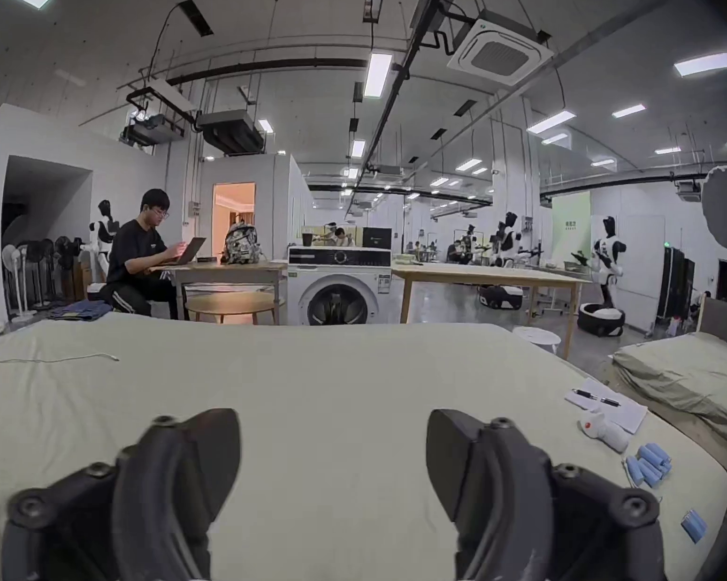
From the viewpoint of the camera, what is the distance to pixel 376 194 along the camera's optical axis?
8.075m

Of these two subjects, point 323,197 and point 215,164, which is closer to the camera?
point 215,164

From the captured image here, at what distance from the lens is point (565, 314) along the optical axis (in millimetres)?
3750

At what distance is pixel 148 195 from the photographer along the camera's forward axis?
4.504 feet

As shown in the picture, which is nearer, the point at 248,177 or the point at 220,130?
the point at 220,130

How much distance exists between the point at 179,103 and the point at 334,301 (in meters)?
4.663

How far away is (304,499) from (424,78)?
24.607 ft

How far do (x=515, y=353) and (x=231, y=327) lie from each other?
3.267 ft

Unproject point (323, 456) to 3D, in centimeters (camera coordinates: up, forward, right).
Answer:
(-25.1, 34.9, -5.5)

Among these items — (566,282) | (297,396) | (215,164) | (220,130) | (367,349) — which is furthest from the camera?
(215,164)

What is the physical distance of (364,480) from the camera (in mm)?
310

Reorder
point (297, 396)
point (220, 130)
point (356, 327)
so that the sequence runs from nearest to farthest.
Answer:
point (297, 396) < point (356, 327) < point (220, 130)

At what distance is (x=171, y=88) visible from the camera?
2570mm

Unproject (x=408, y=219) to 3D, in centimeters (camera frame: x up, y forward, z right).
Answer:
(218.1, 803.5, 141.9)

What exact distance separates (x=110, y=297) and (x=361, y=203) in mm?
7609

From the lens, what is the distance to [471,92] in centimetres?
551.4

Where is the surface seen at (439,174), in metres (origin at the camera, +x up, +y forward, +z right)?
(3.815, 8.128, 2.565)

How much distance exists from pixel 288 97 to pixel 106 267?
21.219 ft

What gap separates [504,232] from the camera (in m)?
3.957

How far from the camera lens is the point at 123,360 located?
494 millimetres

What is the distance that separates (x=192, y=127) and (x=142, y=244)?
524.6 centimetres

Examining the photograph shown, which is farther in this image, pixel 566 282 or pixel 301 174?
pixel 301 174

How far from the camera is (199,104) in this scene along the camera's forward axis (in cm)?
429.6
